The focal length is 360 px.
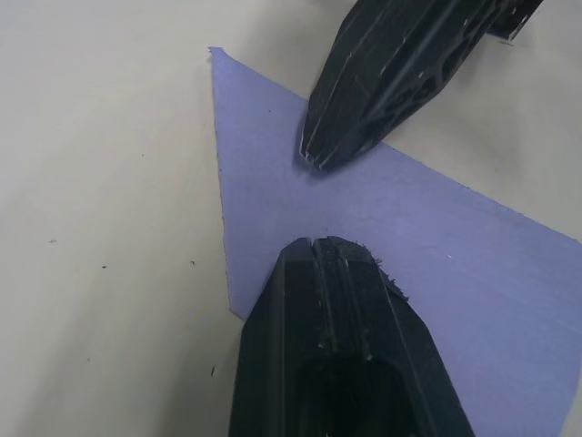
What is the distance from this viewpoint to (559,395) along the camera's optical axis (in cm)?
8.3

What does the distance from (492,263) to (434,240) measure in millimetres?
16

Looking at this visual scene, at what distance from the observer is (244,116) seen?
0.109 metres

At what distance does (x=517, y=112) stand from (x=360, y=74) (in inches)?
2.89

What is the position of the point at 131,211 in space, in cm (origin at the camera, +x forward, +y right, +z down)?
(9.4, -4.2, -0.2)

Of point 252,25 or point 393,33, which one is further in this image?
point 252,25

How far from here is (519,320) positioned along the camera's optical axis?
0.091 meters

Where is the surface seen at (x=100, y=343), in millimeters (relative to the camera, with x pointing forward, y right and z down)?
(81, -44, 29)

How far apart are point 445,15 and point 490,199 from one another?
54mm

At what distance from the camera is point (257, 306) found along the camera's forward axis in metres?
0.073

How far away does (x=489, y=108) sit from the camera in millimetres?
123

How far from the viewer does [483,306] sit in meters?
0.093

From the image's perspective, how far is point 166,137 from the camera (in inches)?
4.09

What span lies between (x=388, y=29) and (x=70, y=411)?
110 millimetres

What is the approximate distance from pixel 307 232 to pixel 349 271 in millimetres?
29

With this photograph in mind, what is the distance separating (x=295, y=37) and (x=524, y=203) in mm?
92

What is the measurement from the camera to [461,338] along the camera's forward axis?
89mm

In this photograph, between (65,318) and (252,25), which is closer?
(65,318)

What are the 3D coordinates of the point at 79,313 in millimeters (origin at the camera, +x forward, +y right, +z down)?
(83, -50, 23)

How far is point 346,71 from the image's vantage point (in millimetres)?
89
